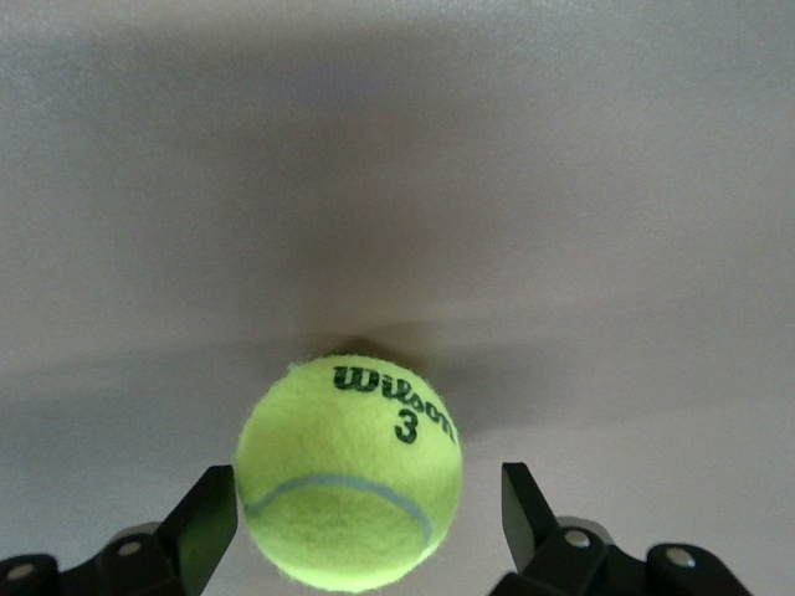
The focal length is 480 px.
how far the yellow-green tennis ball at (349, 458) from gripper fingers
4.5 centimeters
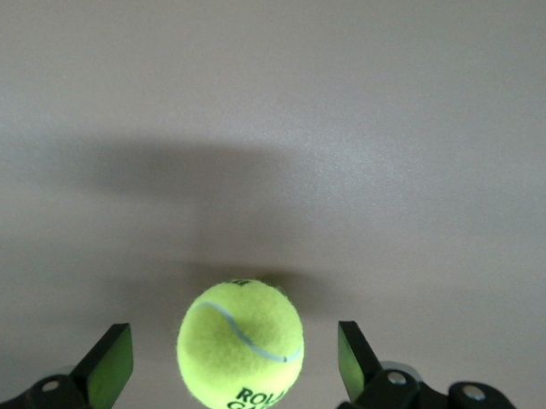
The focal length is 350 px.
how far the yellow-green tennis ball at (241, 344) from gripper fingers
0.8 centimeters
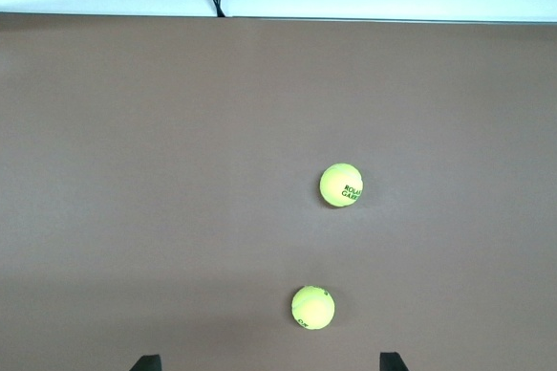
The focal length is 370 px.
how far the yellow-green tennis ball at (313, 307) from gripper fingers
40.7 centimeters
